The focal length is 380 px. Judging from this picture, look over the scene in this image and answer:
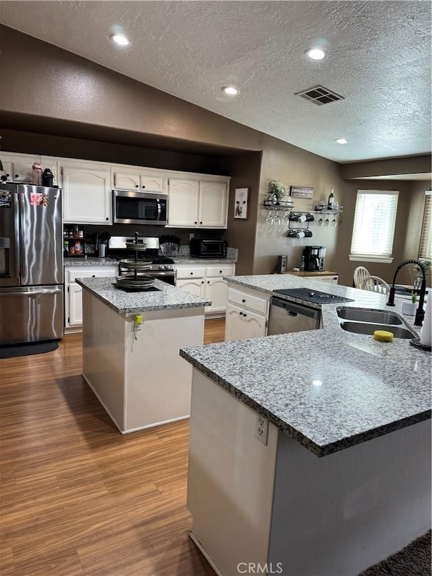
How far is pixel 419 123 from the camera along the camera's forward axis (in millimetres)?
4055

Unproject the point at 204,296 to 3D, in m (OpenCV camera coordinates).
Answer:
(-0.17, 0.12, 5.55)

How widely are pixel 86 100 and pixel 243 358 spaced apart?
11.3 feet

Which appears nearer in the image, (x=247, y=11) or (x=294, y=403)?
(x=294, y=403)

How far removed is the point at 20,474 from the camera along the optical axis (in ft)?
7.14

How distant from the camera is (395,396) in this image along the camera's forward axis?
4.33 feet

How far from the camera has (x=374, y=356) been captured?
1.71m

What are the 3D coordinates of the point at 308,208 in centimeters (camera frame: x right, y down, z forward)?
(145, -124, 600)

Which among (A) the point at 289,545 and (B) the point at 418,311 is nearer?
(A) the point at 289,545

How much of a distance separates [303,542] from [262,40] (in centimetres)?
309

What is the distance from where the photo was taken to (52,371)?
11.7 feet

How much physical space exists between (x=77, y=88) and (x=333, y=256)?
459 centimetres

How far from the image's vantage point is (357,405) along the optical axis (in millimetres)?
1228

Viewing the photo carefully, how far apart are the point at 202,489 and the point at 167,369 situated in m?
1.14

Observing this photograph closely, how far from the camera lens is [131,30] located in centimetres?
309

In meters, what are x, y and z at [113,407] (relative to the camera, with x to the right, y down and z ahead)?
(-0.73, 0.85, 2.74)

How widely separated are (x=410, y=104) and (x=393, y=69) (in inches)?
29.8

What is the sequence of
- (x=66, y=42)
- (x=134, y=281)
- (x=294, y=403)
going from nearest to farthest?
(x=294, y=403) < (x=134, y=281) < (x=66, y=42)

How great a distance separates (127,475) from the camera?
2215 millimetres

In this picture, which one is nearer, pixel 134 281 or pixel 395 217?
pixel 134 281

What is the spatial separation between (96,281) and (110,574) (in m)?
2.15

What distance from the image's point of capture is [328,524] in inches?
53.7

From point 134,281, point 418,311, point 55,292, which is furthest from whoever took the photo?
point 55,292
